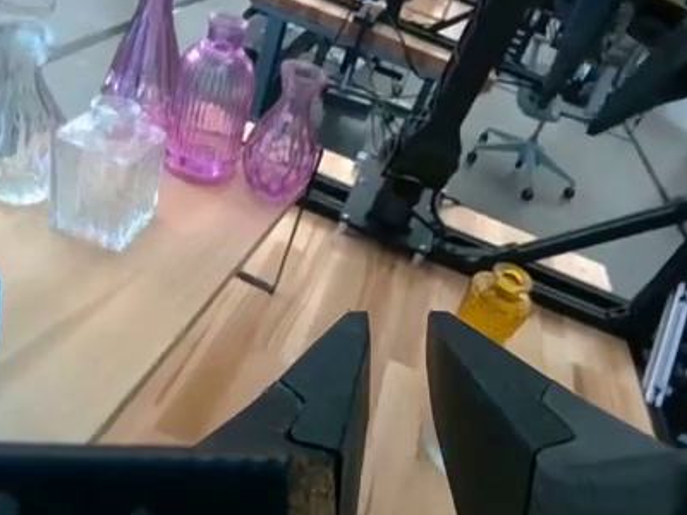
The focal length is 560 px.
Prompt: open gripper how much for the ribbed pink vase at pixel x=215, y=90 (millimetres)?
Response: 55

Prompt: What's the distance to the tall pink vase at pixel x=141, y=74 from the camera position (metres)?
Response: 0.440

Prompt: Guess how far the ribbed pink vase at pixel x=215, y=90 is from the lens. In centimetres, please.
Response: 42.0

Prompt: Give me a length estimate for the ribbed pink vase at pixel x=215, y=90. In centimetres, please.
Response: 13.1

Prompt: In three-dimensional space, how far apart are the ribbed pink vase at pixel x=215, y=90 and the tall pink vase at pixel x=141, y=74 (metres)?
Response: 0.069

